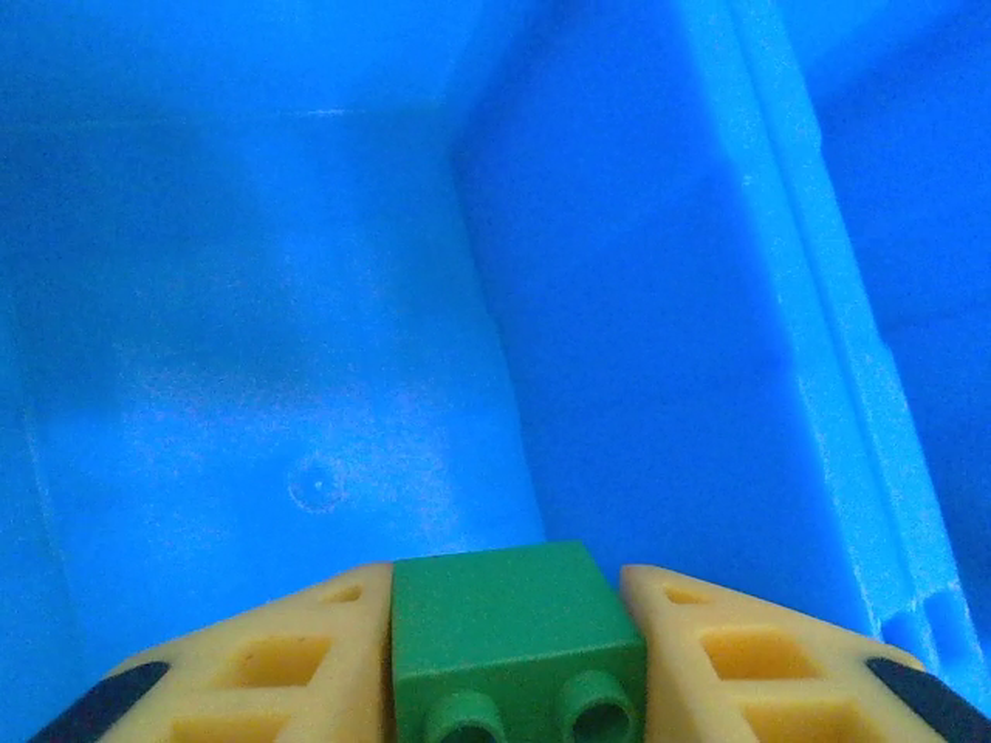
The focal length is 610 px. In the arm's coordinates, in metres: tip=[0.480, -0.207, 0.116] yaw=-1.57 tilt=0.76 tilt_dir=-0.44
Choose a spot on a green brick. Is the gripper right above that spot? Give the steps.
Green brick: at (511, 650)
Where the gripper would land: (511, 601)
Error right in the picture ≈ -0.009 m
Error up in the picture ≈ -0.002 m
Picture right, in the arm's axes = (cos(yaw), sin(yaw)) = (cos(-1.57), sin(-1.57)) = (0.001, -1.000)
Picture up, in the arm's axes = (-sin(yaw), cos(yaw)) = (1.000, 0.001)
Move = error right × picture right + error up × picture up = -0.009 × (0.001, -1.000) + (-0.002) × (1.000, 0.001) = (-0.002, 0.009) m
Target = tip + move = (0.480, -0.207) + (-0.002, 0.009) = (0.478, -0.198) m
Distance to move = √((-0.002)² + 0.009²) = 0.009 m
Lined up (within 0.02 m)? 0.009 < 0.02, so yes
